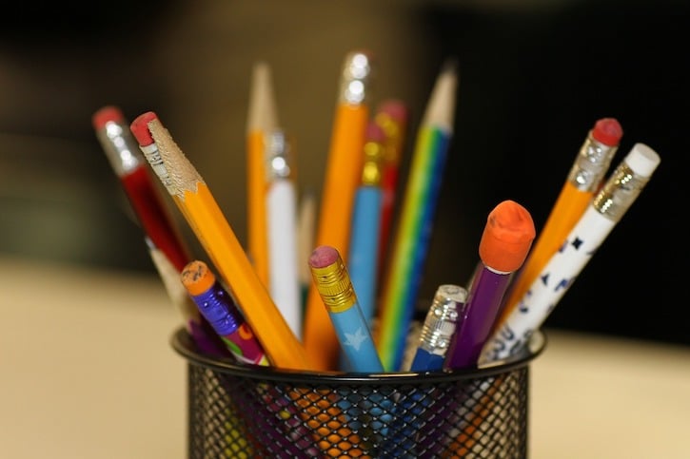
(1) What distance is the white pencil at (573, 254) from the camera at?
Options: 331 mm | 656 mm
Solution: 331 mm
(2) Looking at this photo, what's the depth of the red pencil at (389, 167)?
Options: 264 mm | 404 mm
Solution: 404 mm
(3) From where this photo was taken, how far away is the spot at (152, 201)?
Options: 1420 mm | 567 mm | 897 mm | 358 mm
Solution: 358 mm
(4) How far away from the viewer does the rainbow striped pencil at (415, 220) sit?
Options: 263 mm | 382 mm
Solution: 382 mm
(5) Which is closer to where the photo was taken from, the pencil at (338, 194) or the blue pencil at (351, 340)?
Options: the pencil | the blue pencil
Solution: the blue pencil
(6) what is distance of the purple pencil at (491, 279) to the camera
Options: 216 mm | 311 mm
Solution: 311 mm
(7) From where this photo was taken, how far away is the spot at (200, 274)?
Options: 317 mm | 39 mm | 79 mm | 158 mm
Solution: 317 mm
